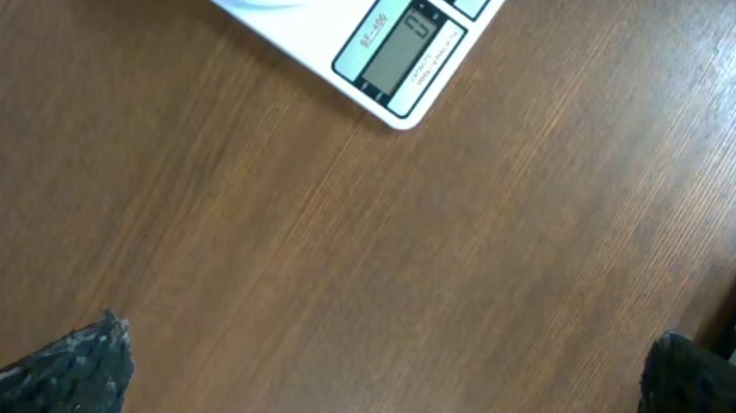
[request] Is the closest approach of the TCP's axis to the scale at (373, 0) within 0.85 cm? Yes or no?
[reply] No
[request] Along the approach vector, what's the offset from the TCP to the scale at (373, 0)? A rough figure will do.
[reply] 27 cm
